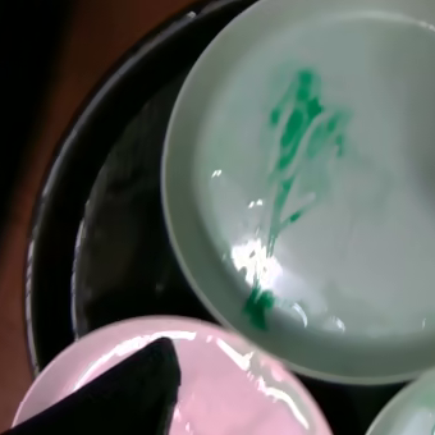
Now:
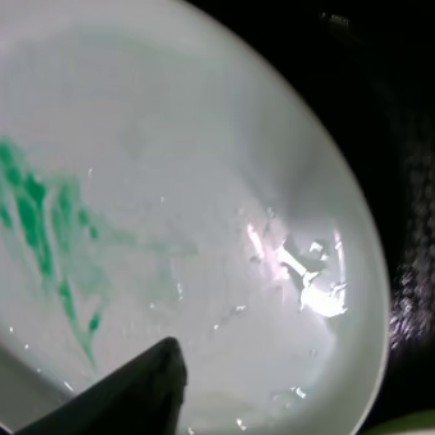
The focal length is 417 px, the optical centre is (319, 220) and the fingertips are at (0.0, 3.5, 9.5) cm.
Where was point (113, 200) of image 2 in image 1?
[370, 136]
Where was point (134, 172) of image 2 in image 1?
[399, 123]
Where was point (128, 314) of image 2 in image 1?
[331, 216]
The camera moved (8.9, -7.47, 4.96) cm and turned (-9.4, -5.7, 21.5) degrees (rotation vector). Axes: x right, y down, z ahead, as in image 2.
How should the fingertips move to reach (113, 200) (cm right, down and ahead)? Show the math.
Same point in image 1: (370, 136)
Lens distortion: small
Without the rotation = (370, 136) rotated by (9.4, 5.7, -21.5) degrees = (365, 40)
Shift in x = 365 − 113 = 252 px
Pixels from centre = 365 − 319 = 46 px
Depth = (focal length × move right − pixels from centre × move ahead) / shift = (417 × 8.9 − 46 × 4.96) / 252 = (3711.3 − 228.16) / 252 = 3483.14 / 252 = 13.8 cm
Right of the camera = (x − centre x) × depth / focal length = (113 − 319) × 13.8 / 417 = -6.8 cm
Down from the camera = (y − centre y) × depth / focal length = (200 − 220) × 13.8 / 417 = -0.7 cm
From the fingertips = (right, down, depth) − fingertips = (-6.8, -0.7, 13.8) − (0.0, 3.5, 9.5) = (-6.8, -4.2, 4.3) cm
Between the fingers? no
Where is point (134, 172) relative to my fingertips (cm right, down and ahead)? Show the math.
Same point in image 1: (399, 123)
Lens distortion: small
Without the rotation = (399, 123) rotated by (9.4, 5.7, -21.5) degrees = (390, 13)
Shift in x = 390 − 134 = 256 px
Pixels from centre = 390 − 319 = 71 px
Depth = (focal length × move right − pixels from centre × move ahead) / shift = (417 × 8.9 − 71 × 4.96) / 256 = (3711.3 − 352.16) / 256 = 3359.14 / 256 = 13.1 cm
Right of the camera = (x − centre x) × depth / focal length = (134 − 319) × 13.1 / 417 = -5.8 cm
Down from the camera = (y − centre y) × depth / focal length = (172 − 220) × 13.1 / 417 = -1.5 cm
From the fingertips = (right, down, depth) − fingertips = (-5.8, -1.5, 13.1) − (0.0, 3.5, 9.5) = (-5.8, -5.0, 3.6) cm
Between the fingers? no
